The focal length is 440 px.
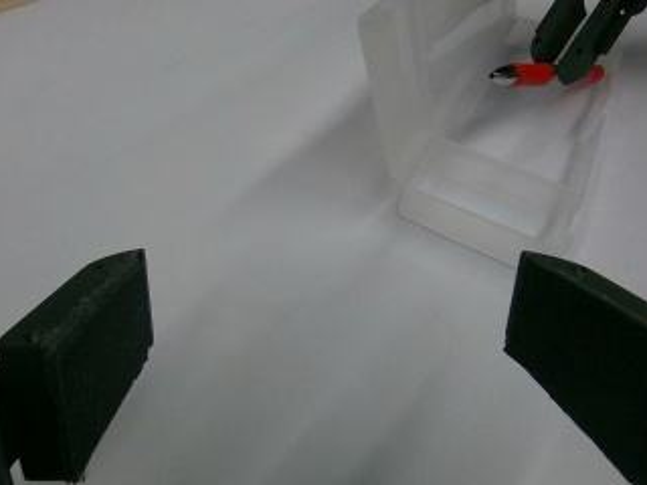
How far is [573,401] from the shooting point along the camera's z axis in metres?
0.085

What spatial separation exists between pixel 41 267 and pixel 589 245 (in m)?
0.251

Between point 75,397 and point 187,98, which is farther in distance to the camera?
point 187,98

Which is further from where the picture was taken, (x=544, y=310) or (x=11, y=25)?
(x=11, y=25)

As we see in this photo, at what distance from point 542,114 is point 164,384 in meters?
0.268

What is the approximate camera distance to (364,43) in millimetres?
165

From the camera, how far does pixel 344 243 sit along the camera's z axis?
204 millimetres

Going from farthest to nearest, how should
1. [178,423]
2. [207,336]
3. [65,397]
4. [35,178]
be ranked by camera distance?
[35,178], [207,336], [178,423], [65,397]

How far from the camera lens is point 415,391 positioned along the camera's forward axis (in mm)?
163

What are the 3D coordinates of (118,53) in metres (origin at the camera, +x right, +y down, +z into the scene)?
(-0.143, -0.131, 0.293)

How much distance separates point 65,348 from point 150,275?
128 millimetres

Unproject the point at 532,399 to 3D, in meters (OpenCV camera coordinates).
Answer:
(0.076, 0.057, 0.165)

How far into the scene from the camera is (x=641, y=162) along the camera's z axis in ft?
0.853

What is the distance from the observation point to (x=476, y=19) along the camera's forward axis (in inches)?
11.28

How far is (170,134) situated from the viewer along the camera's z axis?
243mm

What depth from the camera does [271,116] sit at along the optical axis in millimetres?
261

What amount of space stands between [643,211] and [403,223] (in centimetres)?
12.6

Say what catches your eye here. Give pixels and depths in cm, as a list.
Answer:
- case (490,150): 25.6 cm
